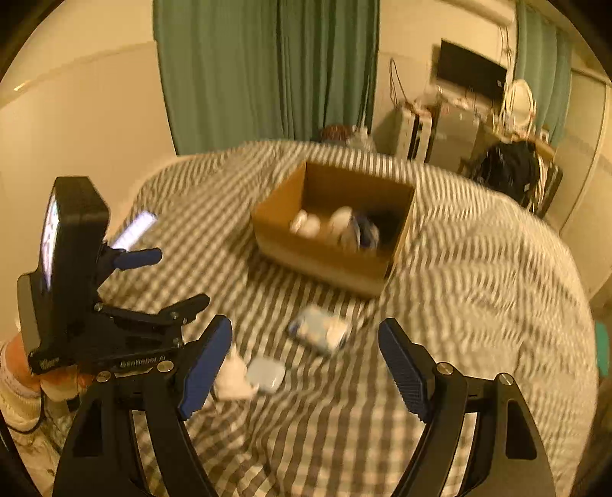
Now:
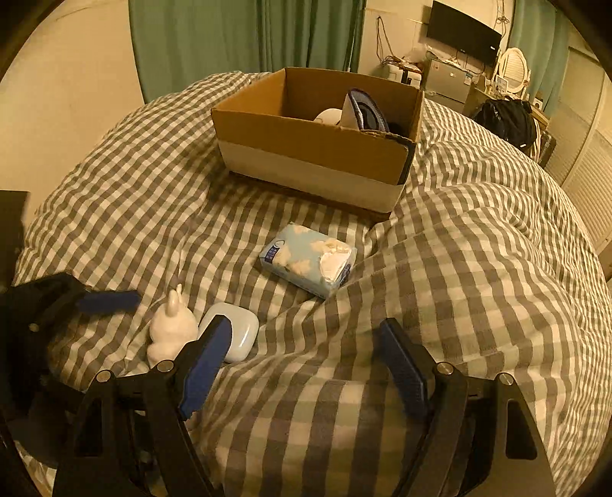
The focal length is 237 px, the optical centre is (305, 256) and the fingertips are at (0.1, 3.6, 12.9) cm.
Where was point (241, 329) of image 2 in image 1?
[274, 373]
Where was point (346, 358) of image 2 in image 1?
[337, 395]
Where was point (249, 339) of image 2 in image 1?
[280, 380]
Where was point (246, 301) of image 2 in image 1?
[278, 355]
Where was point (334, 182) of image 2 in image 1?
[340, 276]
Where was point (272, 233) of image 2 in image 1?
[295, 308]
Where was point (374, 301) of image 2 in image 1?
[356, 364]
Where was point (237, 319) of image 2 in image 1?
[271, 367]
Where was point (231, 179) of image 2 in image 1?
[264, 259]
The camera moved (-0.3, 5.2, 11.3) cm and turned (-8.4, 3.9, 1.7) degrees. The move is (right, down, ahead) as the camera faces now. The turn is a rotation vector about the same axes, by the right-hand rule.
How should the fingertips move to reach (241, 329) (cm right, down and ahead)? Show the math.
In image 1: (274, 373)
Lens distortion: small
With the camera's turn undone = (274, 373) rotated by (8.4, -3.9, -1.7) degrees = (263, 334)
Shift in x = 263 - 241 = 22 px
Pixels from centre = 263 - 305 = -42 px
Depth = (focal length * move right - pixels from centre * move ahead) / shift = (237 * (-0.3) - (-42) * 11.3) / 22 = (-71.1 - (-474.6)) / 22 = 403.5 / 22 = 18.3 cm
Right of the camera ~ -5.3 cm
Down from the camera ~ 6.0 cm
Offset = (right, down, depth) - fingertips = (-5.3, 6.0, 18.3) - (0.1, 3.6, 12.9) = (-5.4, 2.4, 5.4) cm
Between the fingers? no
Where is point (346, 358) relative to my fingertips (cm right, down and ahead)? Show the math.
In image 1: (337, 395)
Lens distortion: too large to triangulate
Depth by eye ~ 11.3 cm
Right of the camera ~ 2.1 cm
Down from the camera ~ 5.3 cm
Offset = (right, down, depth) - fingertips = (2.1, 5.3, 11.3) - (0.1, 3.6, 12.9) = (2.0, 1.7, -1.6) cm
Between the fingers? maybe
